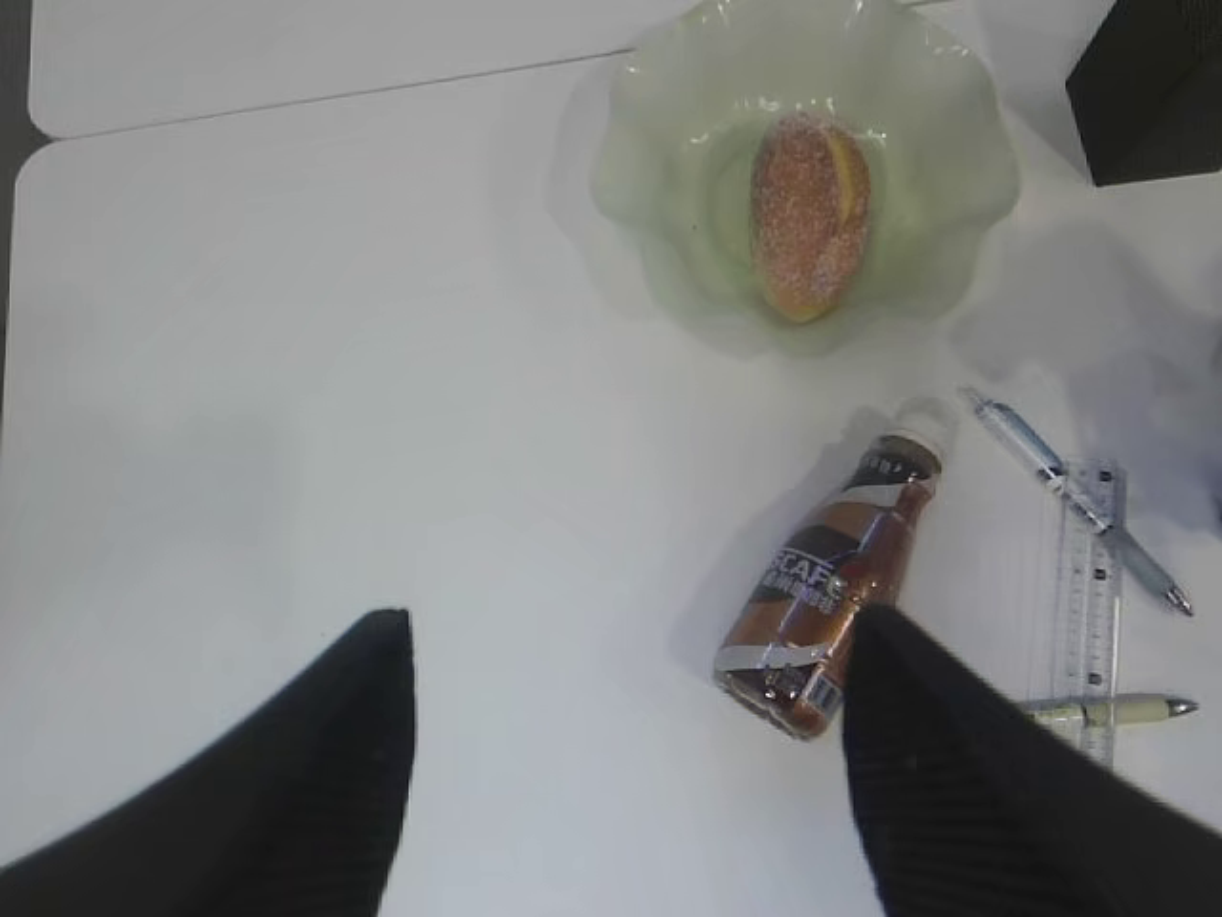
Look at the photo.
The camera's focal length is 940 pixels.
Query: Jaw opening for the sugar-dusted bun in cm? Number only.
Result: 5.8
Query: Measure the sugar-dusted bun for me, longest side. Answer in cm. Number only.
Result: 10.8
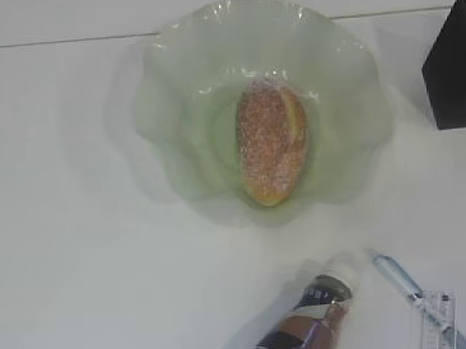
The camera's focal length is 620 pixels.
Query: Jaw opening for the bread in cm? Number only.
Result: 5.8
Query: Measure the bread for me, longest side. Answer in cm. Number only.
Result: 10.6
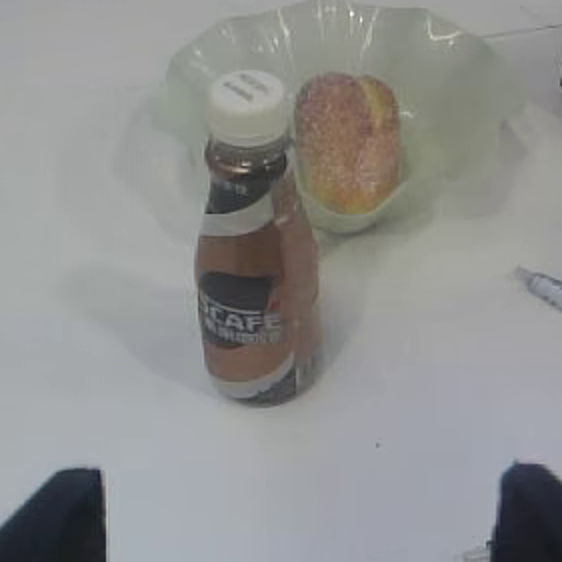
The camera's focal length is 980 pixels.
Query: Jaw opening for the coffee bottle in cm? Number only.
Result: 4.9
